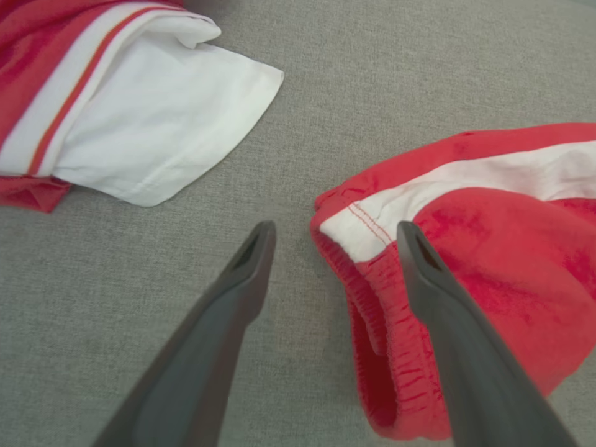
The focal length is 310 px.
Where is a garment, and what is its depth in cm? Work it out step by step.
Location: (565, 212)
Endpoints: (498, 130), (568, 374)
Span in pixels = √((568 − 498)² + (374 − 130)²) = 254 px
Actual span ≈ 11.7 cm
Depth = focal length × actual span / span in pixels = 310 × 11.7 / 254 = 14.3 cm
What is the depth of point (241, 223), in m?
0.17
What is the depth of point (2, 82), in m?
0.13
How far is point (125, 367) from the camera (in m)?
0.15
